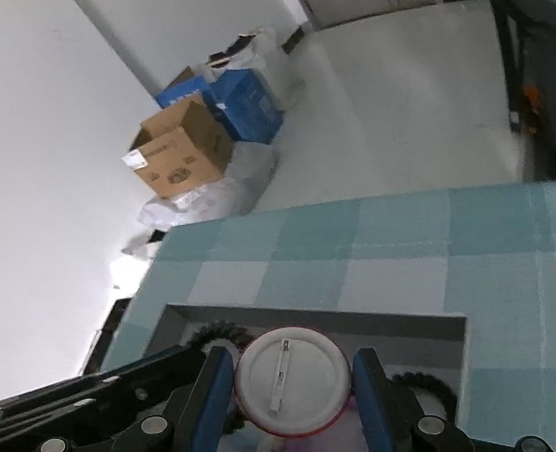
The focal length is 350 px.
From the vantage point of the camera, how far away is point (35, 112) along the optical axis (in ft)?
2.72

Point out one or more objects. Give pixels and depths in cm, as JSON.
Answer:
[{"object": "round white pin badge", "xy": [292, 384], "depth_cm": 11.3}, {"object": "grey open box", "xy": [314, 315], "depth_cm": 16.0}]

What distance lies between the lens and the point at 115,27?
1.06 meters

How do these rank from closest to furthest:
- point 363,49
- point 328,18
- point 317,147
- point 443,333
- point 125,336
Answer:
1. point 443,333
2. point 125,336
3. point 317,147
4. point 363,49
5. point 328,18

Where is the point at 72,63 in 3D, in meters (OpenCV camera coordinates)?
(-0.657, -0.536, 0.911)

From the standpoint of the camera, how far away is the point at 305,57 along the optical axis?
1846 millimetres

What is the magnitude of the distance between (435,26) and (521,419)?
187.5cm

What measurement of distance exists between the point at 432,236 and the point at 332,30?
7.264 ft

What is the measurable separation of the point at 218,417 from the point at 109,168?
3.688 ft

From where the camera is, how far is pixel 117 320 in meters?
0.98

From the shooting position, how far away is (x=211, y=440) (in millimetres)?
78

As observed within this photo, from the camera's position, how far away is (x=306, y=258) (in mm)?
270

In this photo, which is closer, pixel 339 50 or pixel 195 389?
pixel 195 389

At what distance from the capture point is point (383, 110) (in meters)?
1.13

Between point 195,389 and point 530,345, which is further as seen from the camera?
point 530,345

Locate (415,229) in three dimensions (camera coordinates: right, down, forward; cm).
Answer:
(9.7, 0.1, 23.7)

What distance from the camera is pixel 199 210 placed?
3.332ft

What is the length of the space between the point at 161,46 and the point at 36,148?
2.213 ft
